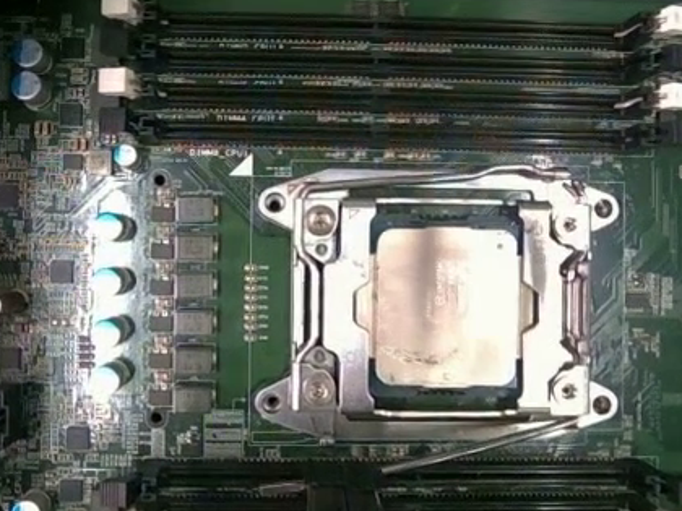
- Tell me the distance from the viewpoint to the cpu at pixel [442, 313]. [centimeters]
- 18 centimeters
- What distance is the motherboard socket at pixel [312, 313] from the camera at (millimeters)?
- 180 millimeters
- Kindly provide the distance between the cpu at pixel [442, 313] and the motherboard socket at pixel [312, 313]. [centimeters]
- 4 centimeters
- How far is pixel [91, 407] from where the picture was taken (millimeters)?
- 178 millimeters
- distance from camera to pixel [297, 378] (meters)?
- 0.18 meters
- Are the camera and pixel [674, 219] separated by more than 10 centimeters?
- yes
